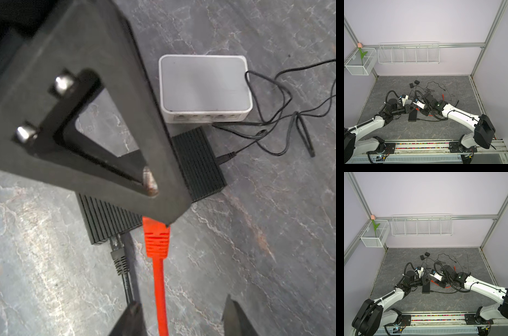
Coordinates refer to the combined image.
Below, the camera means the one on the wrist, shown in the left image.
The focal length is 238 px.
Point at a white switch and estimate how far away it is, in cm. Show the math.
Position in the image: (203, 85)
Opposite edges: (205, 55), (205, 123)
Size in the image = 123 - 55 = 68 px
Physical size ≈ 7.4 cm
Depth = focal length · physical size / size in the image = 238 · 7.4 / 68 = 25.9 cm
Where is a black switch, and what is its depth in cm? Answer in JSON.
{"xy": [202, 164], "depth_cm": 24.2}
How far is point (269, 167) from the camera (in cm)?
27.8
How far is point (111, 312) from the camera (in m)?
0.227
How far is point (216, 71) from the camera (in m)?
0.273
